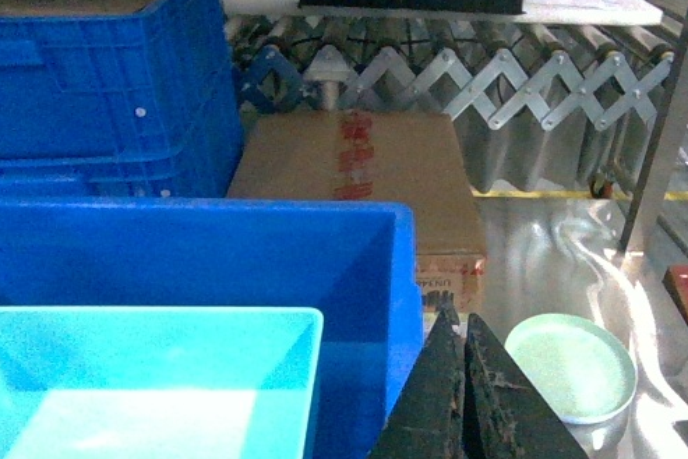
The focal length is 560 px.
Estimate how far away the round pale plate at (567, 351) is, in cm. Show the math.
True size ~ 17.8 cm
Edges: (539, 315), (616, 414)
Size in the image = sqrt((616 - 539)**2 + (414 - 315)**2) = 125 px
Depth = focal length * true size / size in the image = 560 * 17.8 / 125 = 79.7 cm
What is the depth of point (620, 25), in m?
1.16
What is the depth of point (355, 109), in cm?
107.3
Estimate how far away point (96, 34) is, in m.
0.57
